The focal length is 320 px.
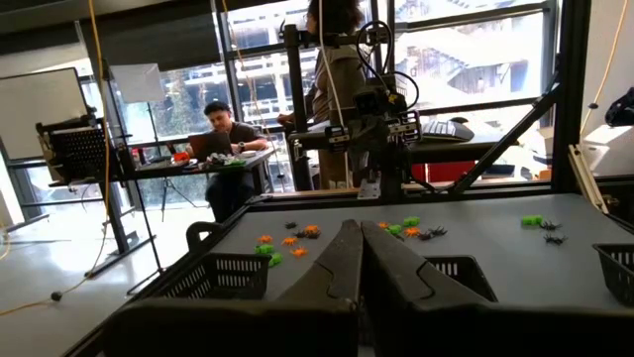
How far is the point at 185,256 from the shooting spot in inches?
23.29

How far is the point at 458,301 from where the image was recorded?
56mm

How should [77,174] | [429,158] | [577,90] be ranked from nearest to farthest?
[577,90]
[429,158]
[77,174]

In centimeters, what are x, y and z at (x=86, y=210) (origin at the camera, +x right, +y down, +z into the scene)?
(-255.7, 31.2, 348.5)

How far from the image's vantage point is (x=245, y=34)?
10.549 feet

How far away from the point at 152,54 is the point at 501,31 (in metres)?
3.528

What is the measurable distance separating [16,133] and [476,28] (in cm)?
414.5

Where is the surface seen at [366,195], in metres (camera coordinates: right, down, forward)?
(0.114, 0.034, 0.800)

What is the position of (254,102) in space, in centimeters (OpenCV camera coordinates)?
(-68.7, -82.8, 334.2)

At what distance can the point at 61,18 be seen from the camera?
10.288 ft

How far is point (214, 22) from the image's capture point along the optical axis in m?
3.165

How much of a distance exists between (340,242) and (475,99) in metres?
3.743

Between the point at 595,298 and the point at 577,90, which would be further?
the point at 577,90

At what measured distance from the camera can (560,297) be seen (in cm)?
38.4

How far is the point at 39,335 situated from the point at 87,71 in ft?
8.537

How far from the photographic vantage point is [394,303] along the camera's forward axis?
65 mm

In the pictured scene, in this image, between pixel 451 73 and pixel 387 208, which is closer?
pixel 387 208

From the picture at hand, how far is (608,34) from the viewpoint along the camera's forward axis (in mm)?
2518

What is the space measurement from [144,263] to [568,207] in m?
2.900

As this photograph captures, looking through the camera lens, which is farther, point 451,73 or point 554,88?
point 451,73

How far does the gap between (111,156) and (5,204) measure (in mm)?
2406

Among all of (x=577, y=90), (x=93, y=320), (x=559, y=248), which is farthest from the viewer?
(x=93, y=320)

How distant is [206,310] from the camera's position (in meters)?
0.035
